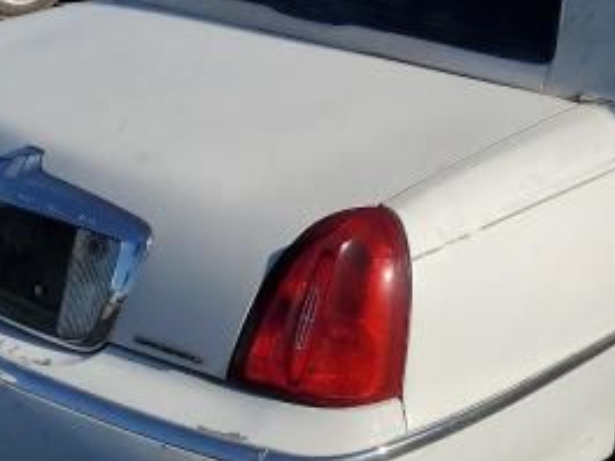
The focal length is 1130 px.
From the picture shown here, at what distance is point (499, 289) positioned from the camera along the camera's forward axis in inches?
80.2

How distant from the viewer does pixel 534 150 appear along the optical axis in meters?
2.18

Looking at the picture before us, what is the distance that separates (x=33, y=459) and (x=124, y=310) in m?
0.30

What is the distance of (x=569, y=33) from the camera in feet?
8.37

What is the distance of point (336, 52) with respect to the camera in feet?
8.83

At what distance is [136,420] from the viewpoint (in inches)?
76.9

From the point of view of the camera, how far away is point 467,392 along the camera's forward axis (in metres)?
2.02

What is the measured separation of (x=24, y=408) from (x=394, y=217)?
72 centimetres

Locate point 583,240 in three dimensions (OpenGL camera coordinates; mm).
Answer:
(538, -23, -2179)

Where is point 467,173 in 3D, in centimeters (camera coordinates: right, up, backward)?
(29, 10, -206)

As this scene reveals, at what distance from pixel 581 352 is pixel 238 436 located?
0.73m

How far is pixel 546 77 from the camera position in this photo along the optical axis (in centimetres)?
250

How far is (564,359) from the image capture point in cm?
219

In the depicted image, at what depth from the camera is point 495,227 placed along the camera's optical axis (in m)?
2.03

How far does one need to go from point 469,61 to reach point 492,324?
78 cm

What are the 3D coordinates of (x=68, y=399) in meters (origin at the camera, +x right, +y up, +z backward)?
(-0.40, -0.28, -2.02)
